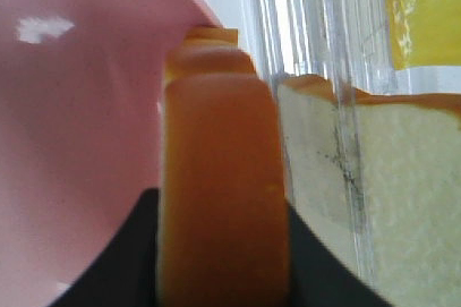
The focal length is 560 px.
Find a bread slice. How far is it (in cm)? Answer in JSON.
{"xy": [222, 284], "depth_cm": 7.7}
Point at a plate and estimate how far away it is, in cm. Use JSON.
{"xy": [13, 26], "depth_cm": 17.9}
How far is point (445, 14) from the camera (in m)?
0.312
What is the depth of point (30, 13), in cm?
18.2
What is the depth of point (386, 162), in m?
0.219
